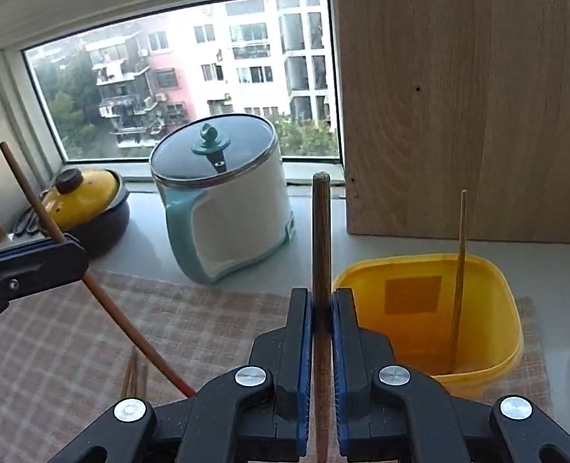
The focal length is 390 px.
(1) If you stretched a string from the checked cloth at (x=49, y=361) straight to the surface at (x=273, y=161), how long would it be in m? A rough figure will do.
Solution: It's about 0.40 meters.
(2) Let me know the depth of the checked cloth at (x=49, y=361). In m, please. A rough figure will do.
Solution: The depth is 0.44 meters.
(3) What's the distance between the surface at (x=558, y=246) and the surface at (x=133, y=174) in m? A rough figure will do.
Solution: I'd say 0.74 meters.
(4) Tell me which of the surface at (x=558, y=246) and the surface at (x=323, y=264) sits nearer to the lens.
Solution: The surface at (x=323, y=264) is nearer the lens.
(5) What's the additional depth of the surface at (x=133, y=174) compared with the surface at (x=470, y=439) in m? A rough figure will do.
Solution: Roughly 0.65 meters farther from the camera.
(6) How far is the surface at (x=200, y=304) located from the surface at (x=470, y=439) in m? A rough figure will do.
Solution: approx 0.45 meters
